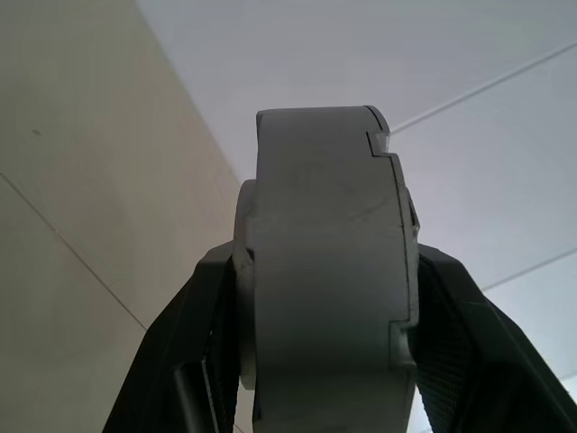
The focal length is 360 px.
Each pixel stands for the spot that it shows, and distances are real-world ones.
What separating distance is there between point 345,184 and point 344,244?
14mm

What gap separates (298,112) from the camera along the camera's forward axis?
93mm

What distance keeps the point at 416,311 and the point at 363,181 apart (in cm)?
2.8

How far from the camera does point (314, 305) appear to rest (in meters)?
0.066

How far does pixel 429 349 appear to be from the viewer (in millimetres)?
71

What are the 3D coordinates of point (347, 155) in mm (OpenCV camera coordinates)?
(14, -15, 80)

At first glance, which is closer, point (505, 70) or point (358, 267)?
point (358, 267)

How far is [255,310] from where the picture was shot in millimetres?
66

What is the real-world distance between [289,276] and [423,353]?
0.110 feet

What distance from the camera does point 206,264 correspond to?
0.258 ft

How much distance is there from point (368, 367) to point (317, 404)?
13 millimetres

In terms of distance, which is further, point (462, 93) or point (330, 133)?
point (462, 93)

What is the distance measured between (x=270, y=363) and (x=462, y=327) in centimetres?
3.5

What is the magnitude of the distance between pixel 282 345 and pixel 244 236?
0.073 feet

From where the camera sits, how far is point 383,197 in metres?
0.074

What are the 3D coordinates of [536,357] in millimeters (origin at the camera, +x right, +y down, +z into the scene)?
(44, 24, 61)

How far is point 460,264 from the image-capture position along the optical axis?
0.255ft

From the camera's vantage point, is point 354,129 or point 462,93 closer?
point 354,129

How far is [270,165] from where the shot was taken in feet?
0.260

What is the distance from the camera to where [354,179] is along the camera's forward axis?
7.6cm

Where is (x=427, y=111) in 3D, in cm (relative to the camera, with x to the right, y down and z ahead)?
(24.3, -18.7, 60.0)
